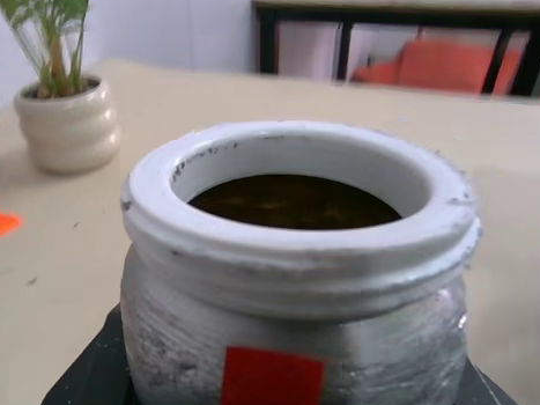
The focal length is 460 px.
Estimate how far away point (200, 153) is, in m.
0.065
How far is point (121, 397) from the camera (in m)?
0.063
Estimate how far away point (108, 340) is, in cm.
7.2
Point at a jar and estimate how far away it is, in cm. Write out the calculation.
Position in the image: (378, 394)
Edges: (125, 334), (464, 334)
Apparent size = 464 − 125 = 339 px
Real size ≈ 4.4 cm
Depth = focal length × real size ÷ apparent size = 460 × 4.4 ÷ 339 = 6.0 cm
